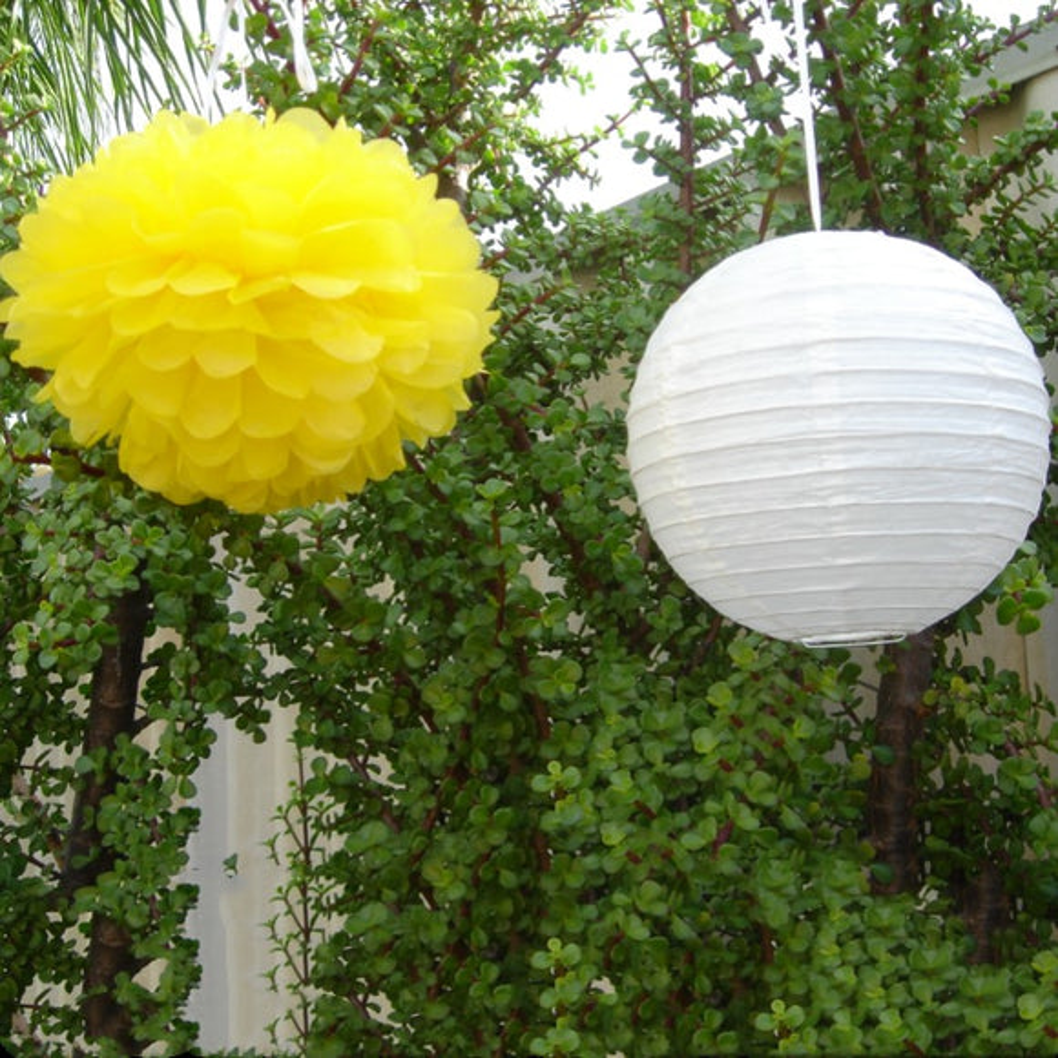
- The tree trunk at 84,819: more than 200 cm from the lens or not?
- Yep
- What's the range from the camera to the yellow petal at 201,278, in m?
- About 1.417 m.
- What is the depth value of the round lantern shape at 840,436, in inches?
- It's 61.4 in away.
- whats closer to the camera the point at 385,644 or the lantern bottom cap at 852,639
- Going with the lantern bottom cap at 852,639.
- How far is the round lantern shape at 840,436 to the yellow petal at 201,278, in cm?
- Estimated: 46.7 cm.
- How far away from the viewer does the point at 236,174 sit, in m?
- Approximately 1.438 m.
